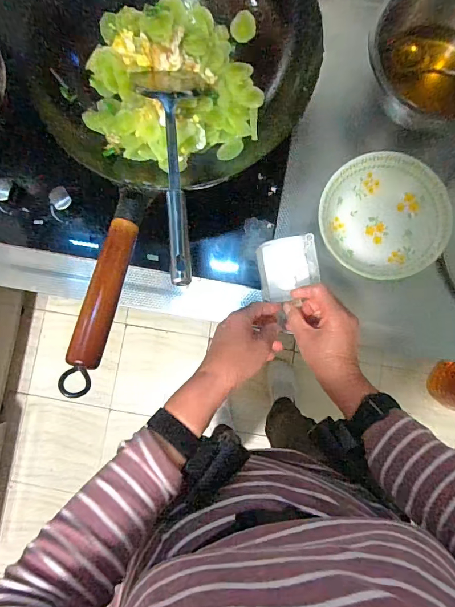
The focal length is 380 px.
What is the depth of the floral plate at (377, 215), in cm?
54.1
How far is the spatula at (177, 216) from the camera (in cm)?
43.9
